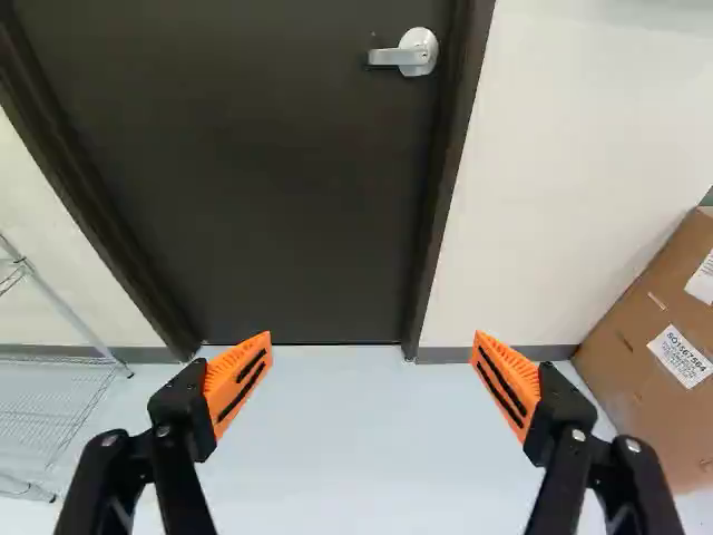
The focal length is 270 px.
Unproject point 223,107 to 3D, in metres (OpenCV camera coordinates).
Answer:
(-0.313, -0.380, 0.583)

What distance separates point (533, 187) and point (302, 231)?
606 mm

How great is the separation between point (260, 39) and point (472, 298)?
0.845 meters

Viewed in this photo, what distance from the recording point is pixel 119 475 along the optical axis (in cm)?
9.8

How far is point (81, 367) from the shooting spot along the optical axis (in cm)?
98.4

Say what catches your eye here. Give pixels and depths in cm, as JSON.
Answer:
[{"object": "dark door", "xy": [256, 178], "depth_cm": 67.7}]

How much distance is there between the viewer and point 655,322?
0.757 metres

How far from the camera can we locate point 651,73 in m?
0.484

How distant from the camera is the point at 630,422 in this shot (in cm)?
81.8

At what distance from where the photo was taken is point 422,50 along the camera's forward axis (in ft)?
1.578

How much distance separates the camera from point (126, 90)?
55.8 cm

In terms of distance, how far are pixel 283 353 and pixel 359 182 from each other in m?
0.713

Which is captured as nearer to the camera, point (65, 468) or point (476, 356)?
point (476, 356)

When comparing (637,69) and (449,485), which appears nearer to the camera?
(637,69)

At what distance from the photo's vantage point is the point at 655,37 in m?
0.447

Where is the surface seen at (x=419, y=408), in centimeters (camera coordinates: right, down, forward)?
(18.0, 42.7, 88.1)

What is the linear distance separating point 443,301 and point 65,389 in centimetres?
136.0

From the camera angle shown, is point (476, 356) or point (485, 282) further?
point (485, 282)
